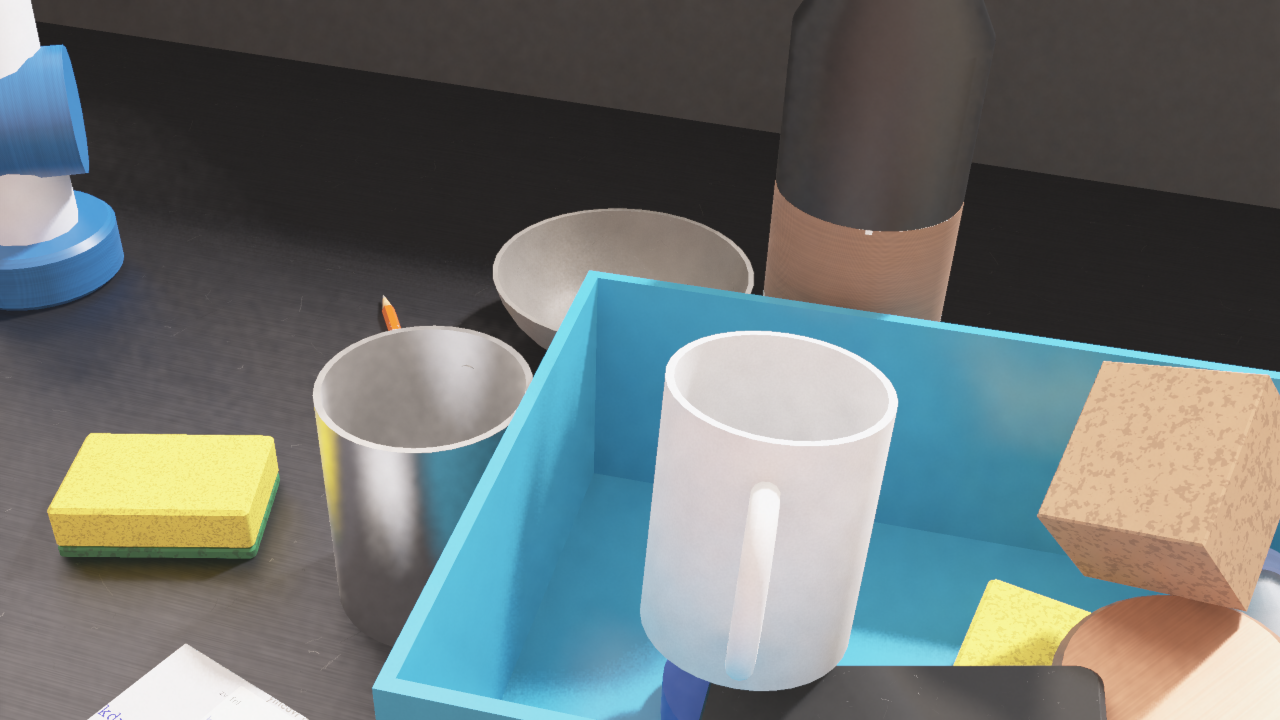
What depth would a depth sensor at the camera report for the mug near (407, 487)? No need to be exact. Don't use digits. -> Five hundred eleven millimetres
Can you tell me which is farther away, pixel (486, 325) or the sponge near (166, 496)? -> Pixel (486, 325)
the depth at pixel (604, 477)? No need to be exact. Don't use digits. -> Six hundred sixty-one millimetres
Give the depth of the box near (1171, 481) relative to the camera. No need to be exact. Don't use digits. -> Four hundred fifty-one millimetres
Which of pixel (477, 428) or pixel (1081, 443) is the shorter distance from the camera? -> Pixel (1081, 443)
